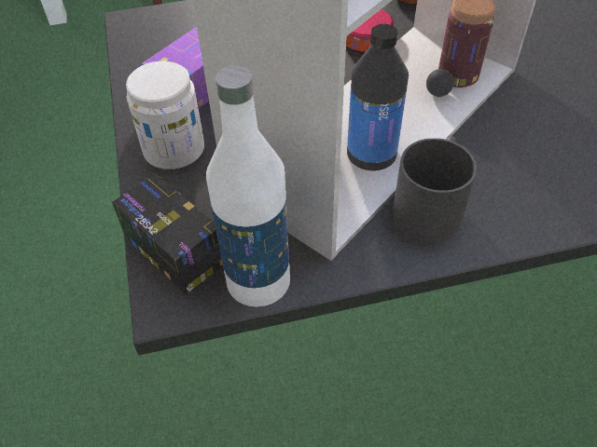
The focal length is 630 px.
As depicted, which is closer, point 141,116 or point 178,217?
point 178,217

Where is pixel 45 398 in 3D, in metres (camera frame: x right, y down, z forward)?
(-0.663, 0.458, 1.647)

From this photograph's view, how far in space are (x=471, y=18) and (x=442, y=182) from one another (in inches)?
9.20

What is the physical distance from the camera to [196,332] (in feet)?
2.352

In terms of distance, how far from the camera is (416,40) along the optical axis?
1.026 metres

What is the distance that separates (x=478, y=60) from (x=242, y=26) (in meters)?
0.446

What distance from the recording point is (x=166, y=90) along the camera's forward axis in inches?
30.77

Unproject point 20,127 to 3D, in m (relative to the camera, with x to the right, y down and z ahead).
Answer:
(-1.013, -0.352, 2.298)

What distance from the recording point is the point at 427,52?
1.006 metres

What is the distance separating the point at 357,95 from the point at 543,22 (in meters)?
0.486

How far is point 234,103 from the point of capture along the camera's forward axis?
52.1 centimetres

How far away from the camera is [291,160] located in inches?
26.99

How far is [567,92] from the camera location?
95.3cm

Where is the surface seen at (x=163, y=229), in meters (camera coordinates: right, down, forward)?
(-0.152, 0.007, 0.713)

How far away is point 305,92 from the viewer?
0.595 meters

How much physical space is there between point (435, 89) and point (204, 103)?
1.115 ft

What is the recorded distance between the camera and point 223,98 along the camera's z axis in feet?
1.708

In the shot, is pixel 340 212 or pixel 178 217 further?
pixel 340 212

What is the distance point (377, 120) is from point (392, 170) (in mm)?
94

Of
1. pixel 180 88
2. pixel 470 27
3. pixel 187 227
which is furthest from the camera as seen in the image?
pixel 470 27

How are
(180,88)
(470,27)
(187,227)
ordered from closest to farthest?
1. (187,227)
2. (180,88)
3. (470,27)

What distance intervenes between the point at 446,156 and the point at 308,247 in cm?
20.3

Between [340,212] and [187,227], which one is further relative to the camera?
[340,212]
